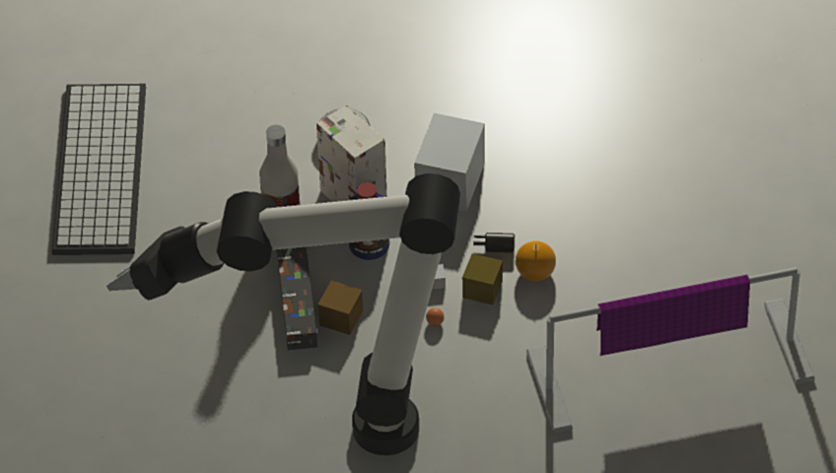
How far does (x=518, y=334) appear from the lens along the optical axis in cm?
527.6

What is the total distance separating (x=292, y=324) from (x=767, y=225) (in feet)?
2.543

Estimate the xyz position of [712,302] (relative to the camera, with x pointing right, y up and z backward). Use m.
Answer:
(0.438, -0.098, -5.117)

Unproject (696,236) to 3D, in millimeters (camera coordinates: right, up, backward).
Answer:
(438, 1, -5399)

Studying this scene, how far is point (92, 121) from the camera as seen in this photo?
18.233 feet

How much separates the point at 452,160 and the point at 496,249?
6.18 inches

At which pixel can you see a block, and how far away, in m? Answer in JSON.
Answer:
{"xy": [340, 307], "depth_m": 5.250}

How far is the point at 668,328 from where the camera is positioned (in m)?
5.137

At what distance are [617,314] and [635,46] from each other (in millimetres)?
725

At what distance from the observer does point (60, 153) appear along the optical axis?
18.109ft

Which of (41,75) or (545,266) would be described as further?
(41,75)

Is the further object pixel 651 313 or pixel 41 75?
pixel 41 75

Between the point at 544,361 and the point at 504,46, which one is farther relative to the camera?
the point at 504,46

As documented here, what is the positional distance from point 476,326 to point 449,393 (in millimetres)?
137

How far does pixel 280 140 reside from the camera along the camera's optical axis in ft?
17.196

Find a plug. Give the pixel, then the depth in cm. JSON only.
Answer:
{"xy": [497, 241], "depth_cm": 536.1}

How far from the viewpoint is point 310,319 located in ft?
17.243

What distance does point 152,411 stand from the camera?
5.191 m

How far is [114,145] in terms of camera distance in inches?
217.48
